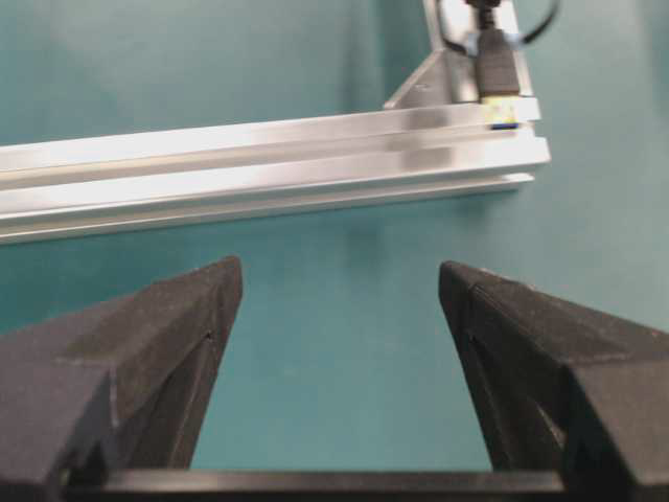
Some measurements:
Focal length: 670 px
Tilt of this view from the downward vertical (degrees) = 17
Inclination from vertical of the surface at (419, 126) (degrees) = 87
